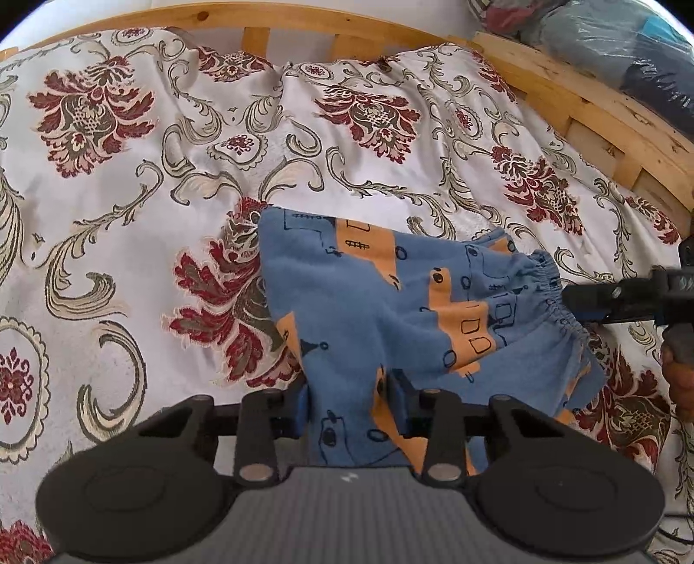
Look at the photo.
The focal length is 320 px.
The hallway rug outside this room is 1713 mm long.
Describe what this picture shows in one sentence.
A black gripper is in front of a folded blue garment with orange shapes, lying on a floral cover with a wooden frame behind it, while another dark tool reaches in from the right.
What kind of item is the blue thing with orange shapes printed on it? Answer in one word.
Clothing
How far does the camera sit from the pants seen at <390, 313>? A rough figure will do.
0.17 m
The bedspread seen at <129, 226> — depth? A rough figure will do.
0.21 m
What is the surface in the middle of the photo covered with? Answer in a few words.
A patterned floral fabric
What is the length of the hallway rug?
The hallway rug is 1713 mm long.
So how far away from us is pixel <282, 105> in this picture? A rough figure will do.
0.34 m
